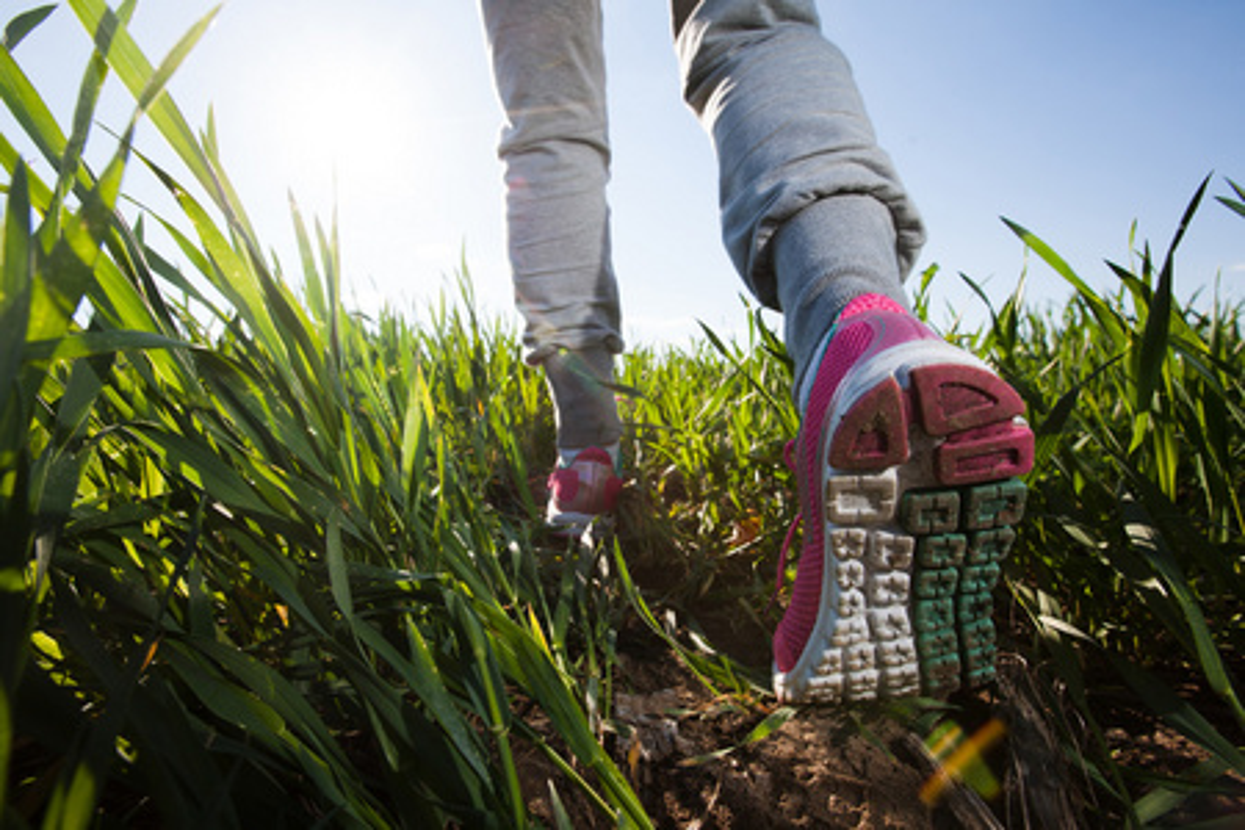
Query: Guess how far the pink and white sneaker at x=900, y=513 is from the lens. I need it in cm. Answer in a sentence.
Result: Along the camera's viewing axis, the pink and white sneaker at x=900, y=513 is 39.3 cm out.
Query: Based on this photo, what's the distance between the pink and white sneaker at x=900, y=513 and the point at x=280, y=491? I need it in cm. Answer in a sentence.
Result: The distance separating the pink and white sneaker at x=900, y=513 and the point at x=280, y=491 is roughly 27.5 cm.
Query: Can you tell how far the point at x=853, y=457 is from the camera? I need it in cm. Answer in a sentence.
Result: The camera sees the point at x=853, y=457 at a depth of 38.3 cm.
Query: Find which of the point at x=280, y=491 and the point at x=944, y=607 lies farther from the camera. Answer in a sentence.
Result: Of the point at x=280, y=491 and the point at x=944, y=607, the one farther from the camera is the point at x=944, y=607.
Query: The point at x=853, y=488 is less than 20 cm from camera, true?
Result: nope
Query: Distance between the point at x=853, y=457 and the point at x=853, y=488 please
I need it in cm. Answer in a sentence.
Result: From the point at x=853, y=457 to the point at x=853, y=488 it is 1.6 cm.
